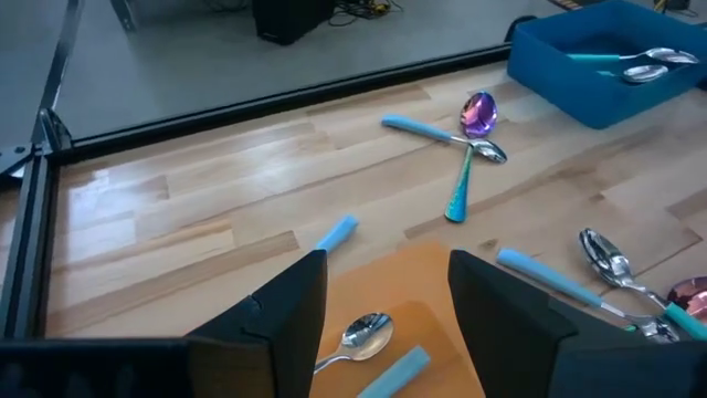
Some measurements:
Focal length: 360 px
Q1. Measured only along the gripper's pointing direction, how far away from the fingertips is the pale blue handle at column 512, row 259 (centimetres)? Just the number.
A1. 18.4

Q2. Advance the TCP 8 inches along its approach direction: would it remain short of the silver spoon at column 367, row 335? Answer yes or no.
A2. No

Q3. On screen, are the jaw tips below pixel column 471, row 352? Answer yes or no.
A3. No

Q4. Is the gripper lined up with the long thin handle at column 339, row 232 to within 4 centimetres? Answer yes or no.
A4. No

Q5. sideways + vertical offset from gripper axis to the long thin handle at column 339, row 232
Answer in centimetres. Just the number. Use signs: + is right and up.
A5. -2.7, -8.3

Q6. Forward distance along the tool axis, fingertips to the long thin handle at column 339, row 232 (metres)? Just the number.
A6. 0.203

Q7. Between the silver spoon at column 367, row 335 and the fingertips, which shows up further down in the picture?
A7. The silver spoon at column 367, row 335

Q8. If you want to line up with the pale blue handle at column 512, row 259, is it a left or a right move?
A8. right

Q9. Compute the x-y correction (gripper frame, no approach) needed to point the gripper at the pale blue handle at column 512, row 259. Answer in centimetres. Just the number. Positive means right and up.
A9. 12.7, -10.0

